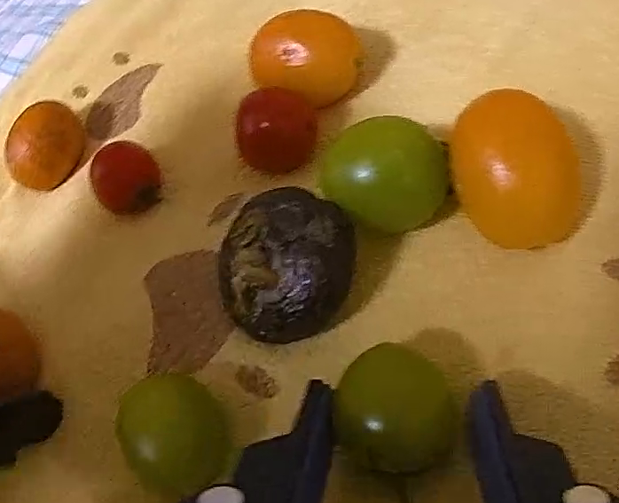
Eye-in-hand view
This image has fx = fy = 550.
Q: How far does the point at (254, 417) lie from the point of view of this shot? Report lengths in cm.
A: Approximately 13.6 centimetres.
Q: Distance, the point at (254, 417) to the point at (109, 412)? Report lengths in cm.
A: Looks like 4.9 centimetres.
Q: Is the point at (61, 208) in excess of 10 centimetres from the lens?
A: Yes.
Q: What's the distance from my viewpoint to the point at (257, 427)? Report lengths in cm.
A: It's roughly 13.4 centimetres from the lens.
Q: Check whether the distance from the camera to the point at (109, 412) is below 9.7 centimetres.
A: No.
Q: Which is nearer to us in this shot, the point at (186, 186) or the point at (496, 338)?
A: Closer: the point at (496, 338)
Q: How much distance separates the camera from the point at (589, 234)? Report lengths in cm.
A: I'd estimate 13.0 centimetres.
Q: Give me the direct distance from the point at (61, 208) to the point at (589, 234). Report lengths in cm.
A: Roughly 19.4 centimetres in a straight line.
